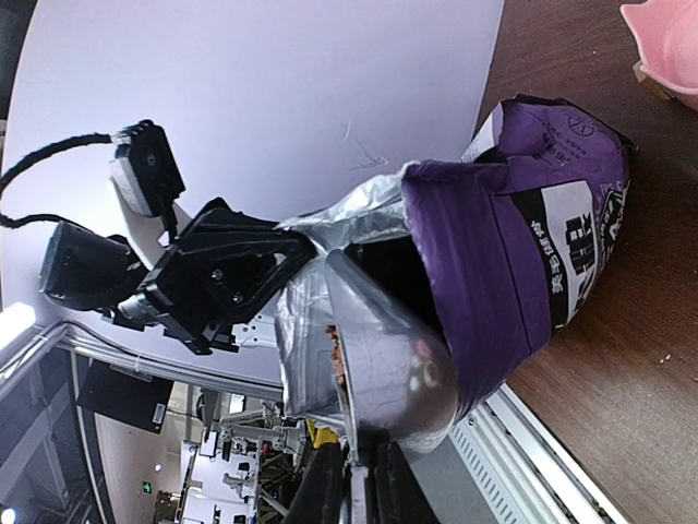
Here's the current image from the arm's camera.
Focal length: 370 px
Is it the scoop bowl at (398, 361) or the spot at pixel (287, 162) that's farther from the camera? The spot at pixel (287, 162).
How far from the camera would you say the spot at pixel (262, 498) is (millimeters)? Approximately 3099mm.
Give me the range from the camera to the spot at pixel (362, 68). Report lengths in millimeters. Approximately 609mm.
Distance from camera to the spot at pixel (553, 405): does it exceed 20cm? Yes.
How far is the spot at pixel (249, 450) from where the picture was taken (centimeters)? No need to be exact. Approximately 372cm.
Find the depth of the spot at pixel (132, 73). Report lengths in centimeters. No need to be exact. Approximately 53cm.
